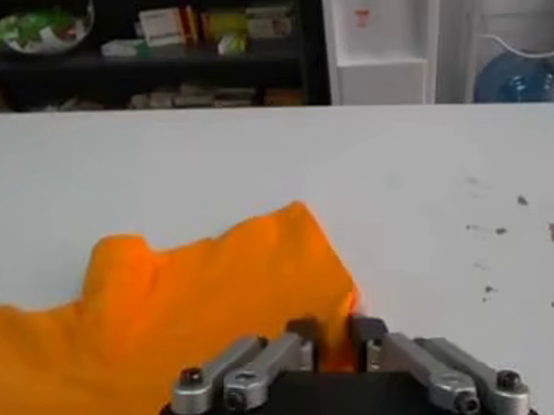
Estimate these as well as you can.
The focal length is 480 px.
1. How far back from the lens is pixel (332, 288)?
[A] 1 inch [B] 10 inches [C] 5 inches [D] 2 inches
[B] 10 inches
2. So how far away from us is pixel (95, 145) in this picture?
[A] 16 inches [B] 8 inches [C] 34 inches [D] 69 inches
[A] 16 inches
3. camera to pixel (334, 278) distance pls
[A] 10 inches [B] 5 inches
[A] 10 inches
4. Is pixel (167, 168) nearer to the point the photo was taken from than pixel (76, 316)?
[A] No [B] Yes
[A] No
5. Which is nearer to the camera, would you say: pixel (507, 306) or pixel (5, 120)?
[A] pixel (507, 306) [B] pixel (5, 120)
[A] pixel (507, 306)
